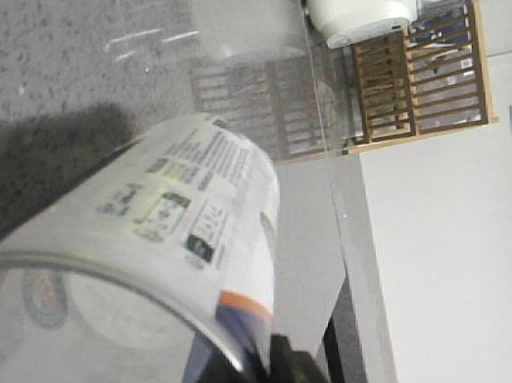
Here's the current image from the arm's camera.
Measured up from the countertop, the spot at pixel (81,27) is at 0.0 cm.
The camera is 13.2 cm above the countertop.
